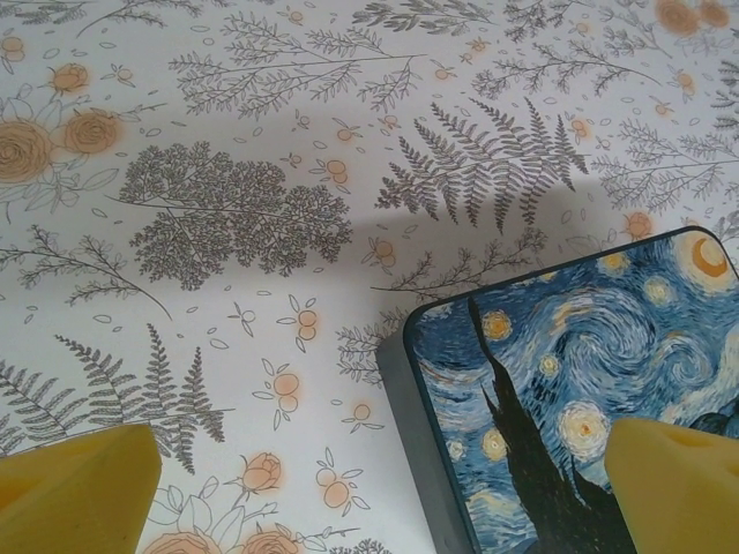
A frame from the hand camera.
* **the spot at pixel 698,45 observed depth:** 37.4 centimeters
* **the spot at pixel 431,150 observed depth:** 29.6 centimeters
* **the spot at pixel 635,499 distance from lens:** 8.5 centimeters
* **camera depth of the spot at pixel 648,296:** 20.5 centimeters
* **estimated depth of the spot at pixel 693,167:** 33.4 centimeters
* **sensor-to-spot at pixel 713,139 distance:** 34.6 centimeters
* **the spot at pixel 676,171 depth:** 33.0 centimeters
